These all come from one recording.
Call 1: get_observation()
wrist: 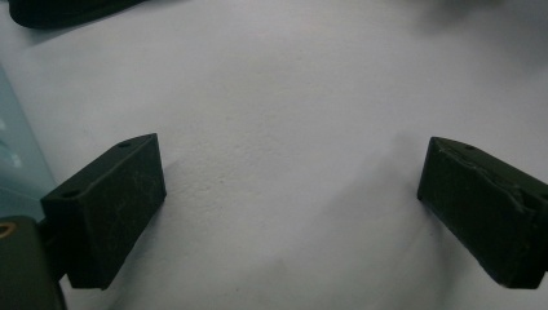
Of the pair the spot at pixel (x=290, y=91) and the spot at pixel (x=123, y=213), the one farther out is the spot at pixel (x=290, y=91).
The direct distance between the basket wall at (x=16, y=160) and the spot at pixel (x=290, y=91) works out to four inches.
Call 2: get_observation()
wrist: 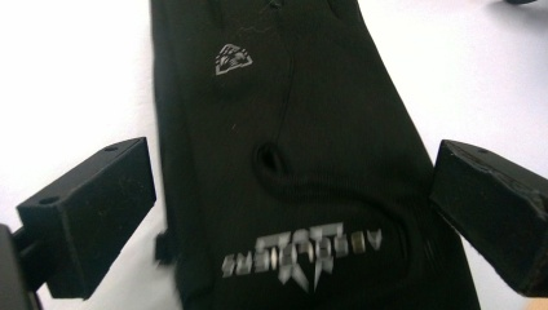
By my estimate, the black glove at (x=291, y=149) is four inches from the camera.
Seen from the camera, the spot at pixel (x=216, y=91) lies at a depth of four inches.
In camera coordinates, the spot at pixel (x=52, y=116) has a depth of five inches.
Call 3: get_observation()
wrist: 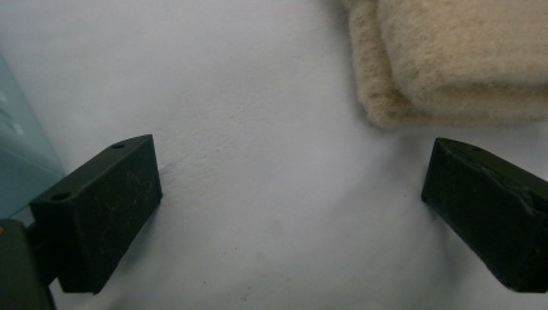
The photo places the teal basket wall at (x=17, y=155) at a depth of three inches.
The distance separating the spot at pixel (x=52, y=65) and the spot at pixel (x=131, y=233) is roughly four inches.
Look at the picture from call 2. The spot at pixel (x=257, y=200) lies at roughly three inches from the camera.
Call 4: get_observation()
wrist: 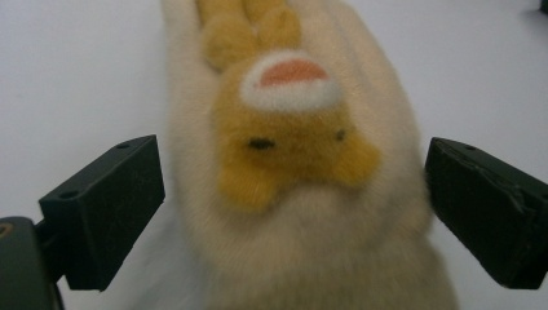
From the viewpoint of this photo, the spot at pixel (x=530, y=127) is six inches away.
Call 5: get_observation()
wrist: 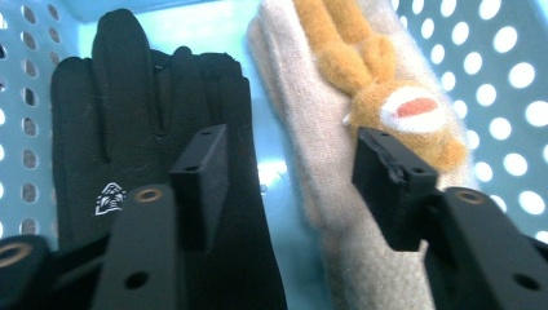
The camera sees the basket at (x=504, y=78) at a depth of four inches.
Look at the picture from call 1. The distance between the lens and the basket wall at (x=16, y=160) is three inches.
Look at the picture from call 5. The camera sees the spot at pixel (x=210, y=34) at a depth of seven inches.
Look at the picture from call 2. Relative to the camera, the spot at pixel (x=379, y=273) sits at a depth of three inches.
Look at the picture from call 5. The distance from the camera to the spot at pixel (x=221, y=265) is five inches.
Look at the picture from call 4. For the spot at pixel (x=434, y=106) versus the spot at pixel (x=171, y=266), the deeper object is the spot at pixel (x=434, y=106).
